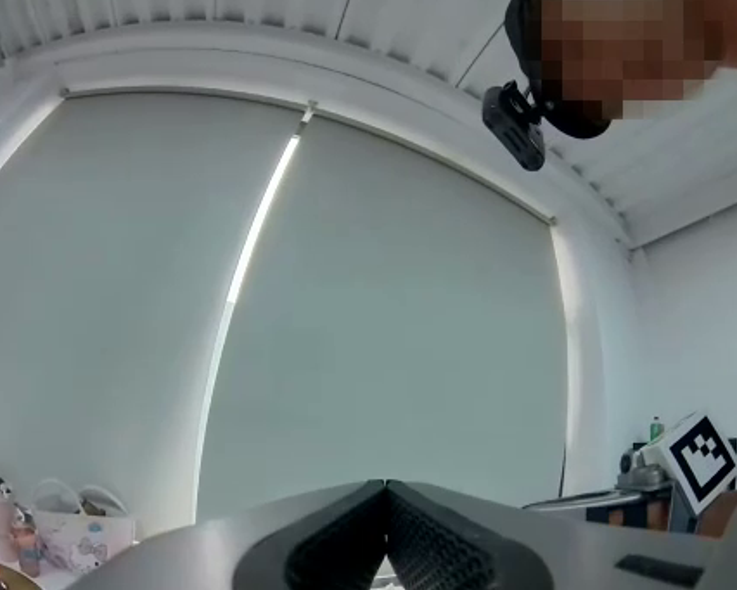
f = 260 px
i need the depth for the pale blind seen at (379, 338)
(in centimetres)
Roughly 95.2 cm.

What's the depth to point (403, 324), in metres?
Roughly 1.005 m.

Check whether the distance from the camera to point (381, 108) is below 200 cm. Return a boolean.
True

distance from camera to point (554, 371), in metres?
Roughly 1.190 m.

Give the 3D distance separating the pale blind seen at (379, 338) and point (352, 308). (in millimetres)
Roughly 150 mm.

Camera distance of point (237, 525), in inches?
Roughly 2.2 in.

